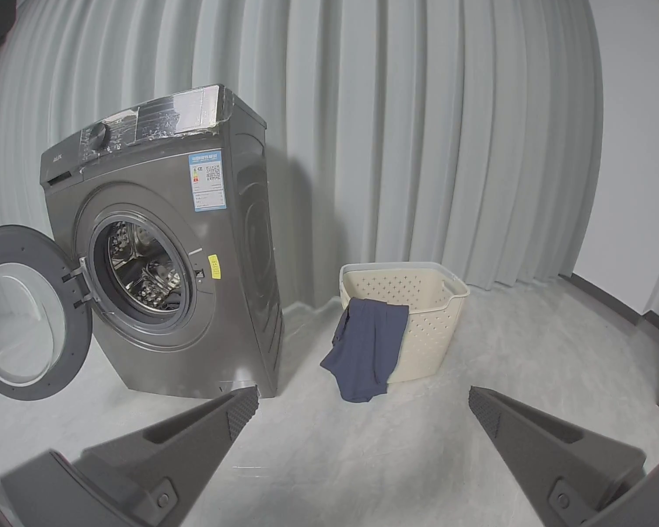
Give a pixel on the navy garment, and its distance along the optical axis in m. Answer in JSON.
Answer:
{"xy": [363, 347], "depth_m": 0.572}

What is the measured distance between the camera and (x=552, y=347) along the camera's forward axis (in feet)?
2.402

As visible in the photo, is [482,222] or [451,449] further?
[482,222]

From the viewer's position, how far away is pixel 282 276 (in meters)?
1.071

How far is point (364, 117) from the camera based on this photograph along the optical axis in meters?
0.832

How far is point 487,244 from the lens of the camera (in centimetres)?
114.3

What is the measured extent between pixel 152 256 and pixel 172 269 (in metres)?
0.094

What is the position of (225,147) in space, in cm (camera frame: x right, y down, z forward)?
(-20.0, -22.0, 39.1)

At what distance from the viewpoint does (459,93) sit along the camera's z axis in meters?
0.807

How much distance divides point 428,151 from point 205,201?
0.961 m

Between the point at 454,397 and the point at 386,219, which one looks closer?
the point at 454,397

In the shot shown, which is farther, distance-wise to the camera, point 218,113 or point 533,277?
point 533,277

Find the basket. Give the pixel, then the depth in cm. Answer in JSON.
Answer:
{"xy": [427, 289], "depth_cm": 82.3}

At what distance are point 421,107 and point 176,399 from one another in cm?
149.7

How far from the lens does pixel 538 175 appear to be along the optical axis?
94.3cm

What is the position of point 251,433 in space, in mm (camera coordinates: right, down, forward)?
(-246, 499, 560)

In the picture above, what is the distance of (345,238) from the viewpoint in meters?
1.083

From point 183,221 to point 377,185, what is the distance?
79.8 centimetres

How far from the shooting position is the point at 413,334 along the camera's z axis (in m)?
0.620
